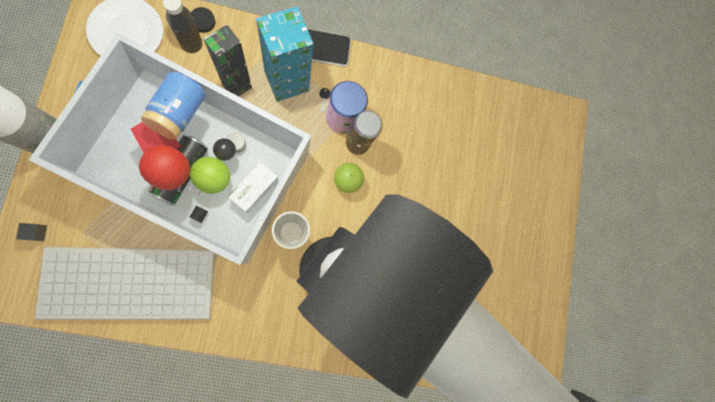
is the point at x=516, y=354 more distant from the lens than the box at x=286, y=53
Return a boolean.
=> false
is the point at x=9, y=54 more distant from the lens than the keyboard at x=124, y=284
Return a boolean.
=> true
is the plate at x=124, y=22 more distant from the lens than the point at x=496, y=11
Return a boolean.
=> false
